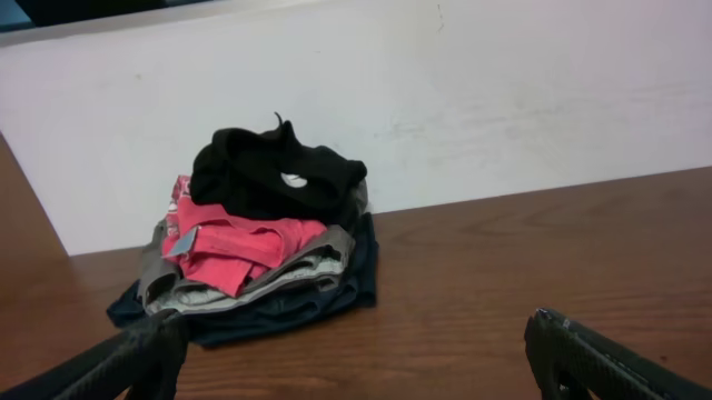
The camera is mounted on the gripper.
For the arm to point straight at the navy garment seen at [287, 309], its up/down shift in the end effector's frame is 19.6 cm down.
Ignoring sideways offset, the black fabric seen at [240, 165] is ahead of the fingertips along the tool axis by 28.3 cm.
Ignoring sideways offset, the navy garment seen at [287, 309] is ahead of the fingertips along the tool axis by 21.7 cm.
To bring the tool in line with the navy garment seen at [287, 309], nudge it left.
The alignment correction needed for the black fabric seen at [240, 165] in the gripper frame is 12.3 cm to the left and 6.1 cm down.
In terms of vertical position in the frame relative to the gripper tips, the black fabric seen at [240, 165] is further up.
